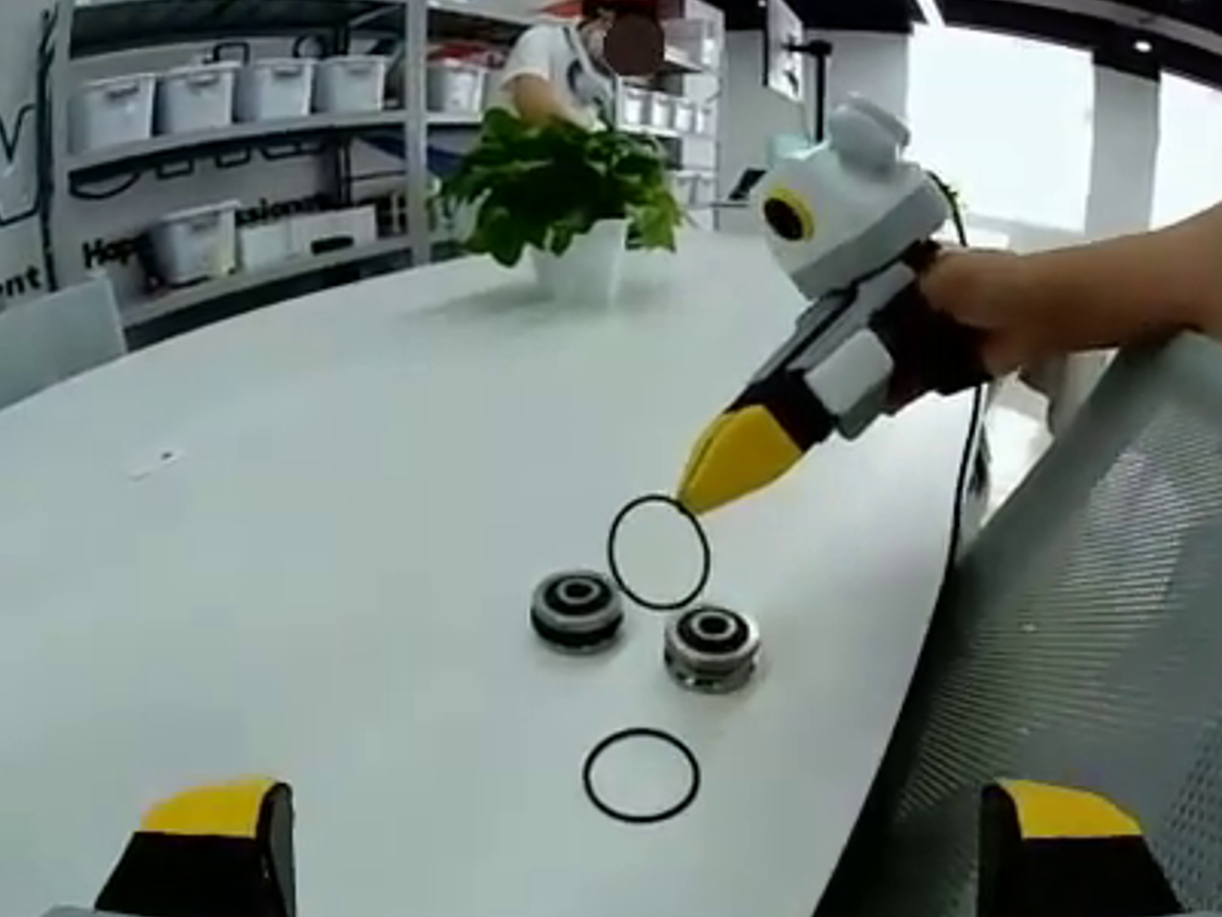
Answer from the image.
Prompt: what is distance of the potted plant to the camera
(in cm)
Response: 82.4 centimeters

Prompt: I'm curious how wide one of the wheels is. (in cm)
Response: 4.1 centimeters

